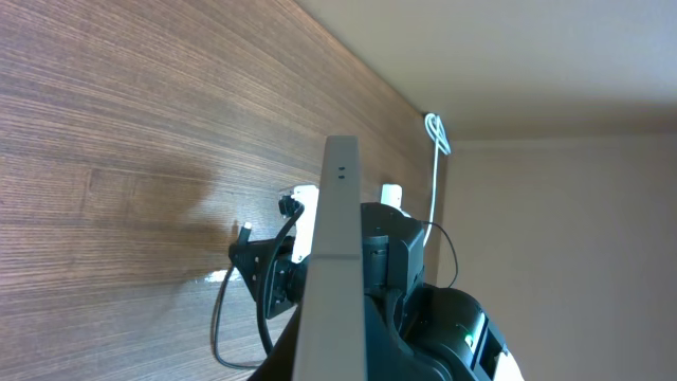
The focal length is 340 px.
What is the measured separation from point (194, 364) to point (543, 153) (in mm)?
959

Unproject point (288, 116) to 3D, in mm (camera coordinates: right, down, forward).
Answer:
(-72, -106, 487)

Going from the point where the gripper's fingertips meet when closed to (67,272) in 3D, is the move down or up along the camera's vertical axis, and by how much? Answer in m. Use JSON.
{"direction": "down", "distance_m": 0.033}

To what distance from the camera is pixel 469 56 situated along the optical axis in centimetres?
59.5

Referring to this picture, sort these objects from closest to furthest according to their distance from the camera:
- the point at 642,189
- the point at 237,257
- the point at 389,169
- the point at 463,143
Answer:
the point at 237,257, the point at 389,169, the point at 642,189, the point at 463,143

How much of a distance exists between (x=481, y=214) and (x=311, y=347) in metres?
1.030

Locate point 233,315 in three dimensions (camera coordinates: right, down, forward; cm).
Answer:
(-13.1, 15.4, 42.3)

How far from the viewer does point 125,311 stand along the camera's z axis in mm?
319

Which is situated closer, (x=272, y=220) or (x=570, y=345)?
(x=272, y=220)

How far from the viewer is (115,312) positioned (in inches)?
12.31

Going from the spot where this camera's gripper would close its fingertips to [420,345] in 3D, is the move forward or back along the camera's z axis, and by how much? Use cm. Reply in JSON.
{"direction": "forward", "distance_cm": 17.3}

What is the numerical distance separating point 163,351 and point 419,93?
67.0 centimetres

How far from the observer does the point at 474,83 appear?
0.692 meters

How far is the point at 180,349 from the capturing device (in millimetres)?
367

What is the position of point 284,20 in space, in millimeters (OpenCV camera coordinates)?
(-76, -235, 469)

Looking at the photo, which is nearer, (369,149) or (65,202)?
(65,202)

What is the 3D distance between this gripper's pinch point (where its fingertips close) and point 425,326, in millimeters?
215

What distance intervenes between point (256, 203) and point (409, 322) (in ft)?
0.807

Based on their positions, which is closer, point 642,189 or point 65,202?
point 65,202

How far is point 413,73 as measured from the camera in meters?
0.677

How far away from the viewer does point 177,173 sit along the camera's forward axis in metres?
0.356

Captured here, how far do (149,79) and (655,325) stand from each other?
42.71 inches

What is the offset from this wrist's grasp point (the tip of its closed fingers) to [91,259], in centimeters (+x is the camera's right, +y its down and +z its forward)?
(-21.4, 2.6, 20.0)

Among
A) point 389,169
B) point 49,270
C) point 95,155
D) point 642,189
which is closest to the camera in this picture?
point 49,270

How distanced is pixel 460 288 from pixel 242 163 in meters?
0.817

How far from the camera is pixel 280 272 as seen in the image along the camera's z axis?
13.23 inches

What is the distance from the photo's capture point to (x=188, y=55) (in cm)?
36.0
